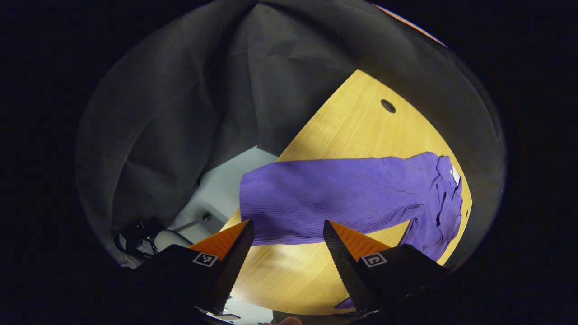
Q: Say how much deeper the spot at 384,155 sits than the spot at 371,176.
A: About 3.9 cm.
Q: Estimate the camera's range to the spot at 342,155.
A: About 24.3 cm.
Q: what depth is the spot at 349,185 at
A: About 20.9 cm.
Q: What's the z-distance of the spot at 171,194 from the camera?
A: About 50.7 cm.
Q: Checking: how far is the spot at 225,145 from my camera right now?
A: About 77.2 cm.
